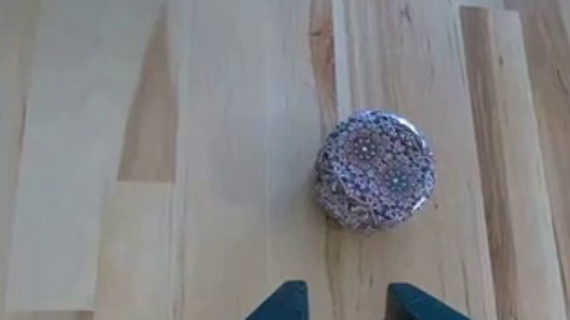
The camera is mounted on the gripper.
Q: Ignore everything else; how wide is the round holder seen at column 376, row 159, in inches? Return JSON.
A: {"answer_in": 2.5}
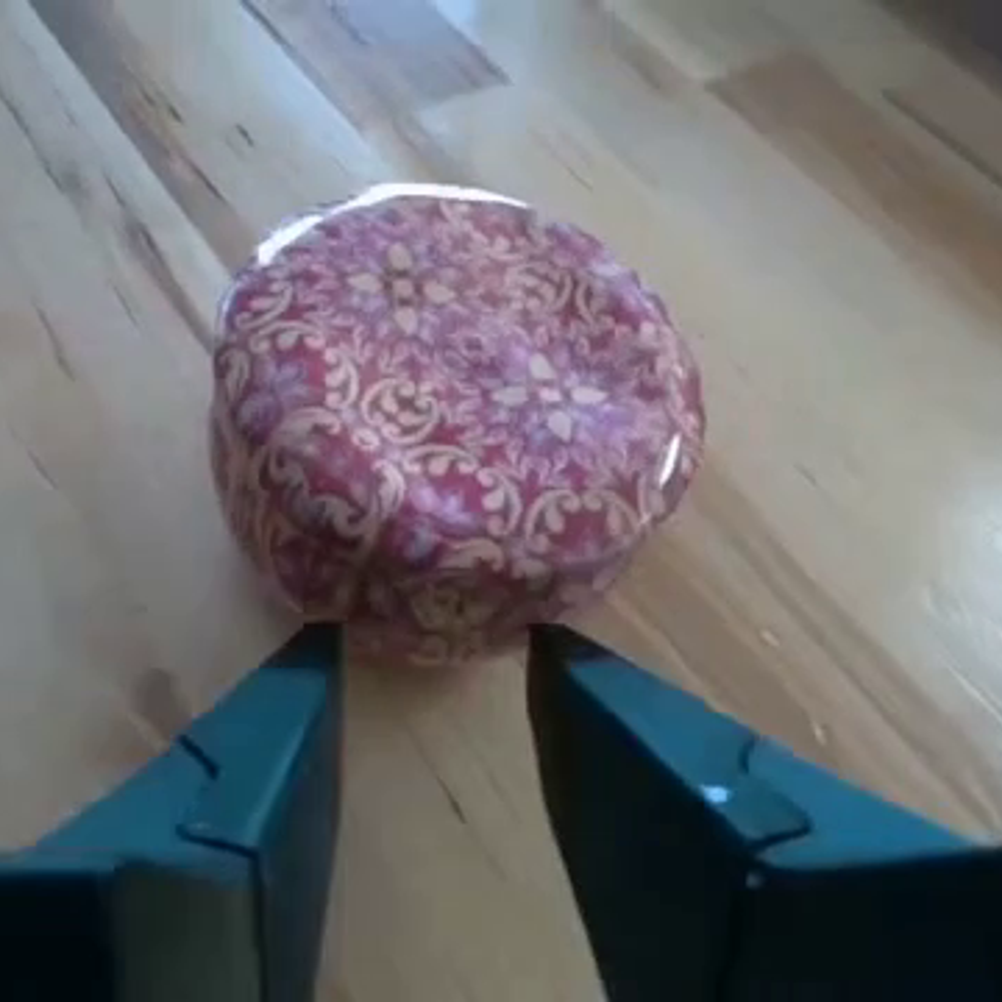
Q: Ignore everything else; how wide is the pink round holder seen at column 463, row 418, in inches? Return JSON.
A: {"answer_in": 2.4}
